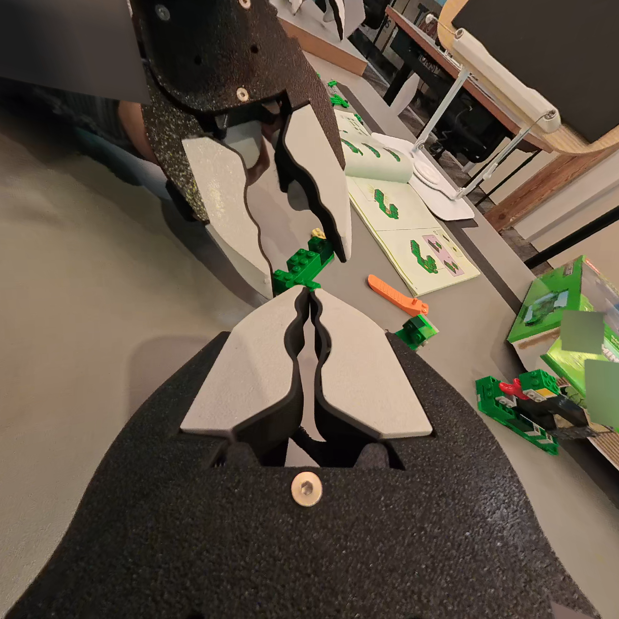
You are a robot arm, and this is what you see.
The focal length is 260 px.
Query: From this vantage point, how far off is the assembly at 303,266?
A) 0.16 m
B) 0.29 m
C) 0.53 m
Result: A
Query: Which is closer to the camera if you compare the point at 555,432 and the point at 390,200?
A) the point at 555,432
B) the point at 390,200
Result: A
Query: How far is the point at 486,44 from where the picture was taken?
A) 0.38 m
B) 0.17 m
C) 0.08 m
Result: A
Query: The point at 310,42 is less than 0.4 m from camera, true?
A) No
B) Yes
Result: A
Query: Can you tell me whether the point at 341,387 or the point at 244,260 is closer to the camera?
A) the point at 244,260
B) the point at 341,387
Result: B
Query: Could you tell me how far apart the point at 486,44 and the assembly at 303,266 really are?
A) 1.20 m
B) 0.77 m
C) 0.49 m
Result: C
